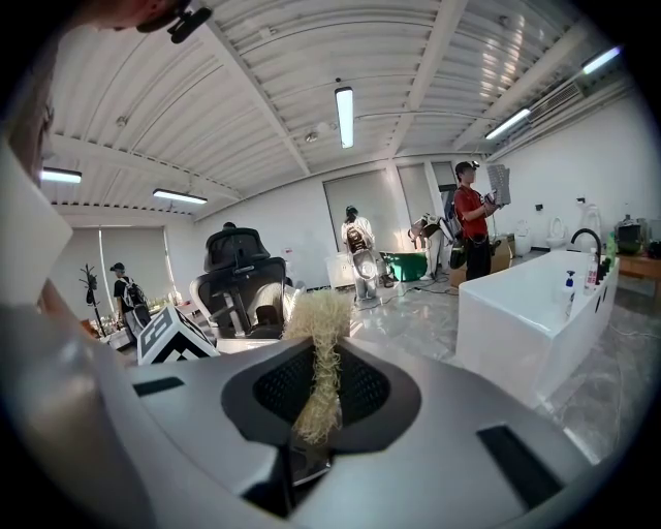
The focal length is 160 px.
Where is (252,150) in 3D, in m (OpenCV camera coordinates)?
(-1.330, -1.948, 2.245)

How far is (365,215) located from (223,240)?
10.986ft

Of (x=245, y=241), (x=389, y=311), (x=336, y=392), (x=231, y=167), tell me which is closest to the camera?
(x=336, y=392)

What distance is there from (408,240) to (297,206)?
2.75m

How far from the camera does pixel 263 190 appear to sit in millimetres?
3572

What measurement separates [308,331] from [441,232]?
127.68 inches

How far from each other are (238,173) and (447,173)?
16.545ft

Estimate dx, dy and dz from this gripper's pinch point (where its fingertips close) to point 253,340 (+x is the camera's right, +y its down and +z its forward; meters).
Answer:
(-0.250, 0.220, 0.366)

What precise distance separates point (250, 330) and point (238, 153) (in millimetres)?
3001

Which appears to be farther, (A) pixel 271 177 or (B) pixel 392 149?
(A) pixel 271 177

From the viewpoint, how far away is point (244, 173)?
2862 millimetres

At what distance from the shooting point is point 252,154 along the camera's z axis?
7.705ft

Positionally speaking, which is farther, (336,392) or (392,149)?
(392,149)

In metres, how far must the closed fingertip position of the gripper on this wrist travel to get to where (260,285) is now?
0.82

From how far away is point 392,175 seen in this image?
3.29 meters

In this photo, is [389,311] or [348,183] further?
[348,183]

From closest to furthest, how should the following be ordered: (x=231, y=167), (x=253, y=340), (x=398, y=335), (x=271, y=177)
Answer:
(x=253, y=340) < (x=398, y=335) < (x=231, y=167) < (x=271, y=177)

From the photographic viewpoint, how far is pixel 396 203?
3.40 m

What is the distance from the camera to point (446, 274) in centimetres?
263.5

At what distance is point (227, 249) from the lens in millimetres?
686

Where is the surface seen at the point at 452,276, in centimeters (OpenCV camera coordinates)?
(196.2, 24.1, 207.1)

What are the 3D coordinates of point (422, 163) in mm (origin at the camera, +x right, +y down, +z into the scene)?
(2352, -2422, 3160)

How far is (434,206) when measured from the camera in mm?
3281

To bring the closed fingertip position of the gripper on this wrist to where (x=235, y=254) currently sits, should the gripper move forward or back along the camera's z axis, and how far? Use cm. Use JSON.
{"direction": "forward", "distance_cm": 57.2}

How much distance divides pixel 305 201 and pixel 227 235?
3.17 meters

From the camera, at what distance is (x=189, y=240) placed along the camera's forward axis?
3774 millimetres

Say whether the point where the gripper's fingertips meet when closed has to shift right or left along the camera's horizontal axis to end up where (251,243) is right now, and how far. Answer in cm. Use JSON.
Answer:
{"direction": "left", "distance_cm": 41.0}
